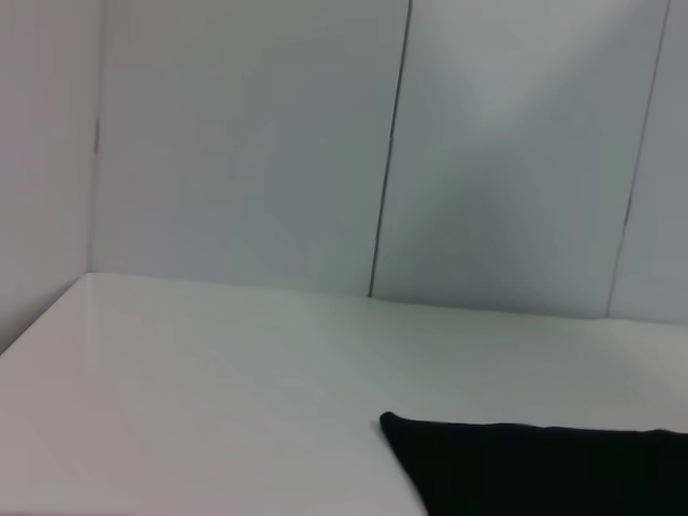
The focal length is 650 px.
the spot at pixel column 380, row 165 camera depth (millimetres) = 933
the spot at pixel column 259, row 240 camera distance (millimetres) = 929
depth of the spot at pixel column 401, row 323 (millimetres) = 851
the spot at pixel column 640, row 38 distance from viewpoint (millimetres) = 947
camera depth of the spot at pixel column 592, row 260 (millimetres) = 1006
distance camera to the spot at pixel column 246, row 206 (millimetres) = 917
depth at the spot at pixel column 181, row 119 (millimetres) = 880
